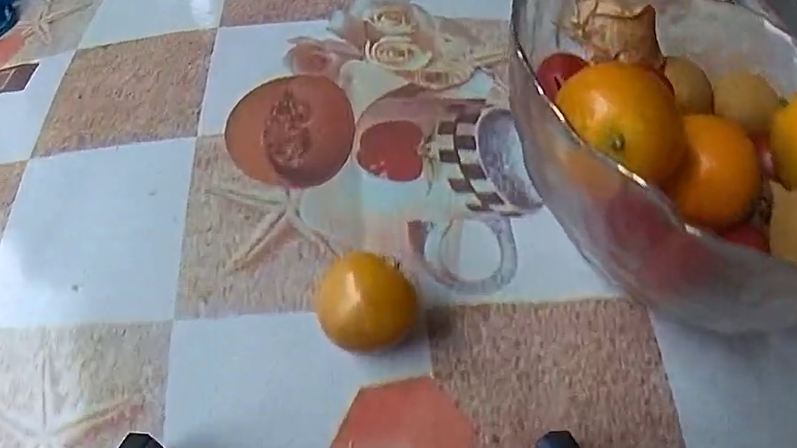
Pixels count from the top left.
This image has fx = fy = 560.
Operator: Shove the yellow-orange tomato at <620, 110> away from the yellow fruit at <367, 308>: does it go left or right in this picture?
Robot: right
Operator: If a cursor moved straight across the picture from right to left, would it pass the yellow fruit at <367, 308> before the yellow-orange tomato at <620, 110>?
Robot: no
